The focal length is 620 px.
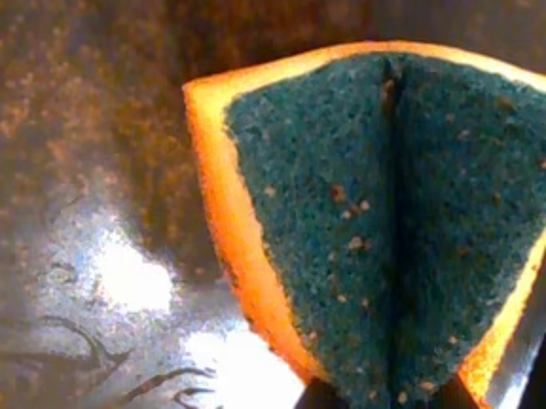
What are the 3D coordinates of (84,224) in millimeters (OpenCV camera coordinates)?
(-38, 4, 136)

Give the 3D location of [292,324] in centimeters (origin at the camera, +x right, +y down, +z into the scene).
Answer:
(0.3, 1.5, 8.0)

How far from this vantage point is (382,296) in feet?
0.265

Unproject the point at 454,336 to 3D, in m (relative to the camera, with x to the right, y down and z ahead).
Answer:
(0.023, 0.017, 0.077)

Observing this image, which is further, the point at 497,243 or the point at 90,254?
the point at 90,254

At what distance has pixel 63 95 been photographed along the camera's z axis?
127 mm

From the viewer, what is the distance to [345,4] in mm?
123

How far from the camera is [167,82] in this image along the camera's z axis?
127 mm

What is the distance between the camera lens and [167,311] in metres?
0.144

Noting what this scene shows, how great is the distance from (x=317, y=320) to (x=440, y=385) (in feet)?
0.057

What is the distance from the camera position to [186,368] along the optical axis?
0.149 meters

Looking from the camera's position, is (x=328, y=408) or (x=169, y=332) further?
(x=169, y=332)

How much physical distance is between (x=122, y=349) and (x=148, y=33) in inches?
2.73

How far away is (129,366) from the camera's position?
5.81 inches

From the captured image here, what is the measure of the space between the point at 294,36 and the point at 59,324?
0.079 meters

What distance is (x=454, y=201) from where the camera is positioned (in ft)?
0.263

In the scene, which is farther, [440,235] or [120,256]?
[120,256]

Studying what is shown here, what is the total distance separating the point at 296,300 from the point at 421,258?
0.018 metres

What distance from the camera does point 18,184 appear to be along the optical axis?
0.435ft

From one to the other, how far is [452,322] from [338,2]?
0.239 feet

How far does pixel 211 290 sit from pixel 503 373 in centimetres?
7.7
